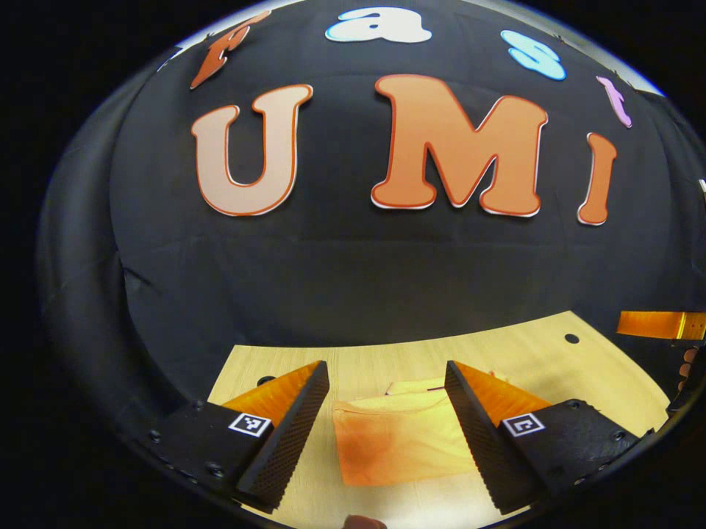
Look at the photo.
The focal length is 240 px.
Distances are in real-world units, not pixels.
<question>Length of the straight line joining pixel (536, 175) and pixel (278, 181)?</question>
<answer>about 57.5 cm</answer>
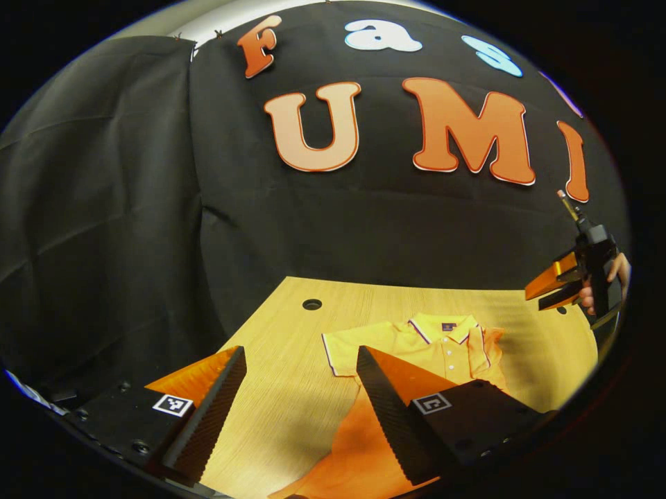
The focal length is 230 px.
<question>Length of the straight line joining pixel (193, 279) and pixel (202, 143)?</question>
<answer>about 57.7 cm</answer>
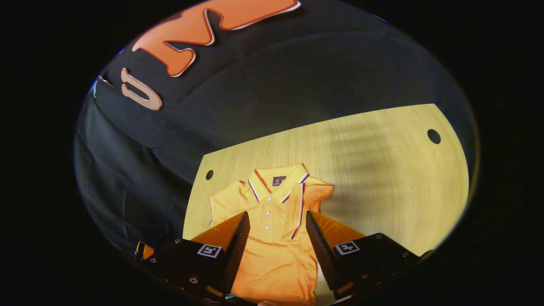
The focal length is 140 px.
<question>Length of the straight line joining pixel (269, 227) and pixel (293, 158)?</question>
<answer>about 22.3 cm</answer>
